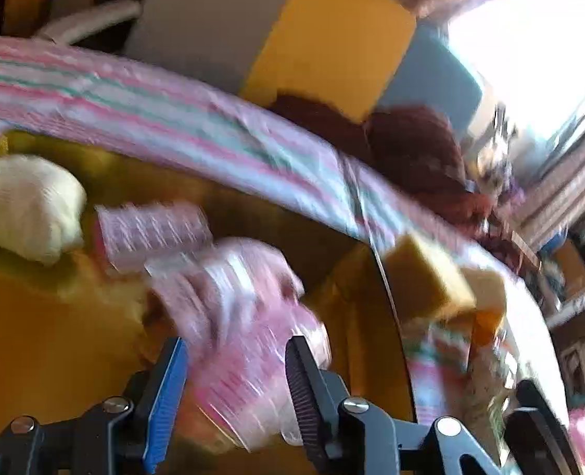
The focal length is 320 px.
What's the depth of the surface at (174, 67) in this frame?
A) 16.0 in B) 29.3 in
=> B
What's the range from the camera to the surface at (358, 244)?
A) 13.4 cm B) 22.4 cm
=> B
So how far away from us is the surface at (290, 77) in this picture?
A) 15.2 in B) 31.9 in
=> B
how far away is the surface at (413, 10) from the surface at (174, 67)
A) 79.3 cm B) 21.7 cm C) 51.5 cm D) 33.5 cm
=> A
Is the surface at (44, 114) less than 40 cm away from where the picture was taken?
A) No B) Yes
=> B
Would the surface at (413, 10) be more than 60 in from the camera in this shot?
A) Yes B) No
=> B
